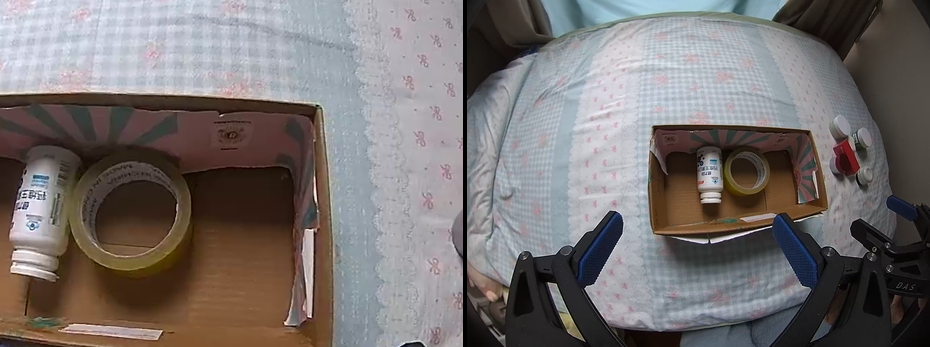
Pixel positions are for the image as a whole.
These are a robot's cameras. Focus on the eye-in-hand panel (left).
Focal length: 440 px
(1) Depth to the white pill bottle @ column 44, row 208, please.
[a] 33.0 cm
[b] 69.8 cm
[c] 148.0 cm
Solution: [a]
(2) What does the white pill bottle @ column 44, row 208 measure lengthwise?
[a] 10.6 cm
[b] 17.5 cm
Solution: [a]
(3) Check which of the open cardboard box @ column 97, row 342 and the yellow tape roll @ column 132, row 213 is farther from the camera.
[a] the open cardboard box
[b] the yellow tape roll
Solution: [b]
